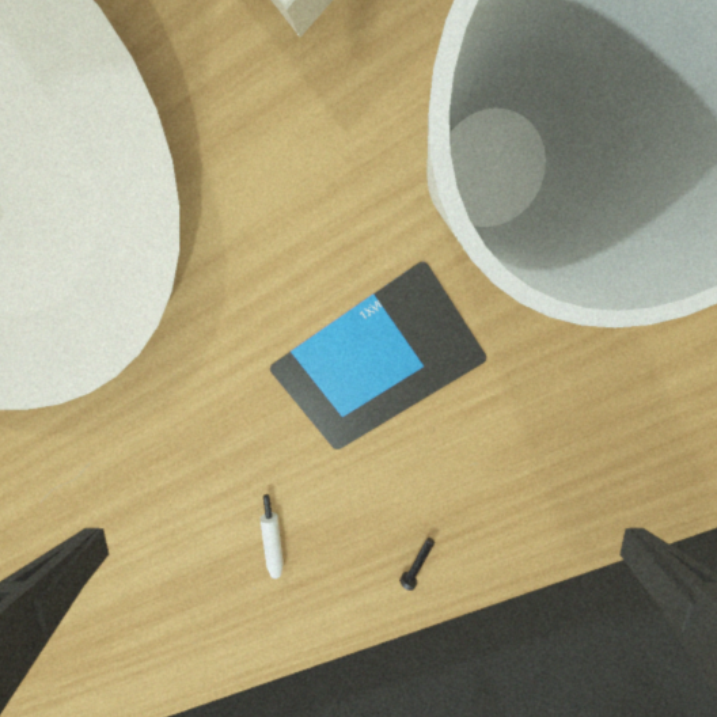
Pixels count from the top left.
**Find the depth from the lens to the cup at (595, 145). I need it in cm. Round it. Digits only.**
13

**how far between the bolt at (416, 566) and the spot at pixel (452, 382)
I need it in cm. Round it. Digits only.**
10

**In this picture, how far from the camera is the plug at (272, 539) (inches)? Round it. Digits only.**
9

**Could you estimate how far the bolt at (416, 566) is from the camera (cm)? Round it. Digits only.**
22

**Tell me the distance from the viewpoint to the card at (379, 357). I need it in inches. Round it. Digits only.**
8

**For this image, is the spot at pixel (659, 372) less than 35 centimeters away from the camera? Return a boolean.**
True

